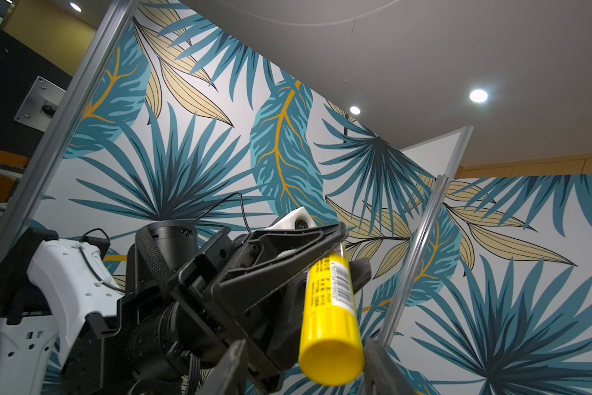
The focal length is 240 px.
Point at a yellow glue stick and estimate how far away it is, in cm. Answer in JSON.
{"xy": [332, 358], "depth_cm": 9.4}
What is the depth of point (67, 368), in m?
0.208
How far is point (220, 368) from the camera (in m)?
0.078
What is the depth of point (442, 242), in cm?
78.4
